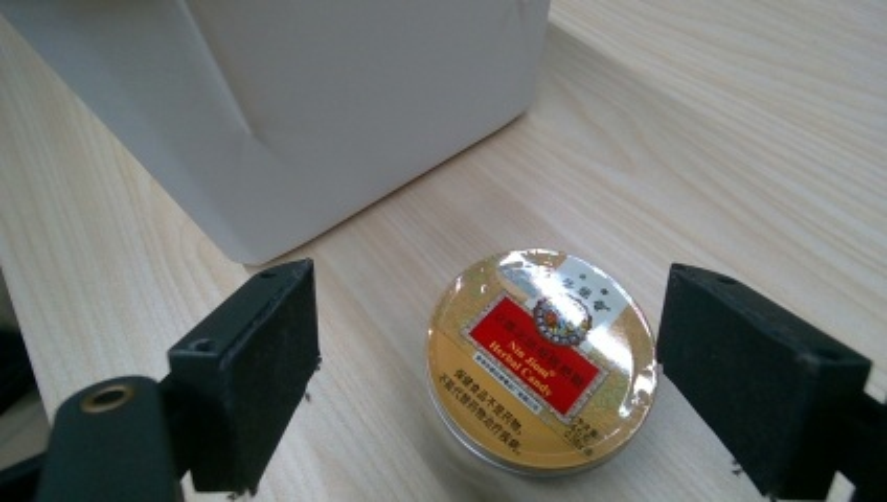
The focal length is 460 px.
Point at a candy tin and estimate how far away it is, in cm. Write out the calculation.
Location: (542, 358)
Endpoints: (541, 249), (541, 473)
Size in the image = 473 - 249 = 224 px
True size ~ 6.9 cm
Distance from the camera = focal length * true size / size in the image = 460 * 6.9 / 224 = 14.2 cm
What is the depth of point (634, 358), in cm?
13.3
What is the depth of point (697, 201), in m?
0.192
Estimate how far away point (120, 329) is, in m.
0.172
